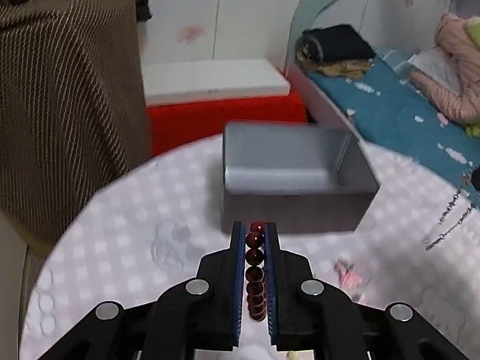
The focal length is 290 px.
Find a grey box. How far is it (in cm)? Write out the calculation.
Position in the image: (306, 179)
Edge pixels: (298, 233), (302, 125)
Apparent span = sqrt((302 - 298)**2 + (233 - 125)**2) = 108 px
Physical span ~ 11.4 cm
Distance = focal length * physical span / apparent span = 290 * 11.4 / 108 = 30.6 cm
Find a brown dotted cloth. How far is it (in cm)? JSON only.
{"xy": [34, 89], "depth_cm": 45.0}
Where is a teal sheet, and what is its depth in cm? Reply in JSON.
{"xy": [385, 117], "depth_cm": 103.3}
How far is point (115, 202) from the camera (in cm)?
28.3
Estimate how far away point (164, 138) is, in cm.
112.6
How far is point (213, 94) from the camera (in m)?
1.117
